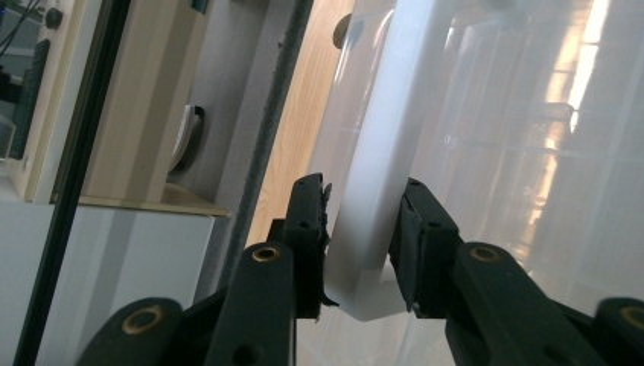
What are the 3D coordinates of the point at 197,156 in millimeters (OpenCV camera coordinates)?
(-689, -147, 1822)

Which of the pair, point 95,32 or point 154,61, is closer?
point 95,32

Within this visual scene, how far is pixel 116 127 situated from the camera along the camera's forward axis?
1169 millimetres

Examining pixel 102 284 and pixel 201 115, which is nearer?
pixel 102 284

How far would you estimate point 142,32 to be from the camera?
1160 millimetres

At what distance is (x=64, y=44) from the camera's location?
3.388 ft

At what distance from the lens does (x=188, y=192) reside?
5.718 ft

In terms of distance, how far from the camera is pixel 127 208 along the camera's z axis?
1238 mm

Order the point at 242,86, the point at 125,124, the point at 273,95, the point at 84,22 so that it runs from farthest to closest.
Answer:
the point at 242,86
the point at 273,95
the point at 125,124
the point at 84,22

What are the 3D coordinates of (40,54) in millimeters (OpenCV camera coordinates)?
(-1023, -467, 1194)

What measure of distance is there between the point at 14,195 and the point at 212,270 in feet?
2.53

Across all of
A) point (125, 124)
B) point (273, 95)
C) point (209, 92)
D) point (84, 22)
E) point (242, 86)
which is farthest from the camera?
point (209, 92)

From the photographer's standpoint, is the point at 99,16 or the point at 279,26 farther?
the point at 279,26

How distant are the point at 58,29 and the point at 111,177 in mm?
522

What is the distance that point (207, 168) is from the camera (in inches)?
68.08

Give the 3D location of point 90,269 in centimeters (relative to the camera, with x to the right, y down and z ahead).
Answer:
(-83.2, 30.9, 118.1)

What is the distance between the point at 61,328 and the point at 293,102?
1271mm

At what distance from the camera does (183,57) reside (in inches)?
50.27

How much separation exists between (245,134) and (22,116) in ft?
2.71

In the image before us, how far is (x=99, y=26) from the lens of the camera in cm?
104.8

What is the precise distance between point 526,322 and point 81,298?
149.2 centimetres

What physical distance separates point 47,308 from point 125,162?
0.53 m

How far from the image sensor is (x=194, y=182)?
1.80 metres
